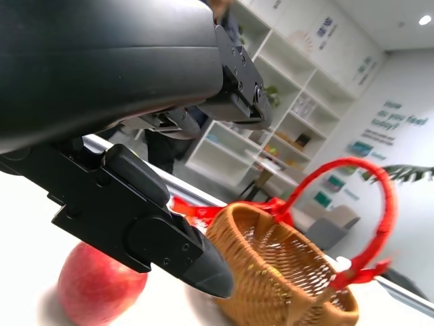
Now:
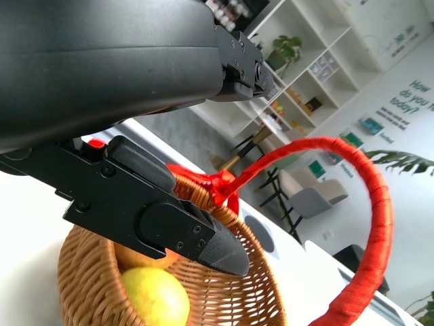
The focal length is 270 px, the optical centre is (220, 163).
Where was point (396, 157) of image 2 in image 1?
[392, 170]
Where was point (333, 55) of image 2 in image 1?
[308, 94]
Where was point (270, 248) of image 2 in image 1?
hidden
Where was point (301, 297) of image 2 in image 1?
hidden
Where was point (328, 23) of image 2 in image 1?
[296, 69]
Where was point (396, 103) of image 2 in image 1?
[377, 123]
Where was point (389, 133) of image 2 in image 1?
[380, 151]
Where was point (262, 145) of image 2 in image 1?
[266, 187]
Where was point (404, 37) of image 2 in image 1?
[365, 67]
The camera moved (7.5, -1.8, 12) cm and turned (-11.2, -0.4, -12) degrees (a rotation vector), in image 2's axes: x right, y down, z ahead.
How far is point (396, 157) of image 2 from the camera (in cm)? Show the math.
Match in image 1: (392, 170)
Lens distortion: small
With the camera's turn undone = (392, 170) rotated by (11.2, 0.4, 12) degrees = (395, 153)
Parallax in y = 153 - 157 = -4 px, too small to triangulate
Estimated depth ~ 175.5 cm
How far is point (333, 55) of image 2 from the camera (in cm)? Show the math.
Match in image 1: (308, 94)
Lens distortion: small
With the camera's turn undone = (308, 94) rotated by (11.2, 0.4, 12) degrees = (335, 56)
Parallax in x = 335 - 333 = 2 px, too small to triangulate
Estimated depth ~ 350.0 cm
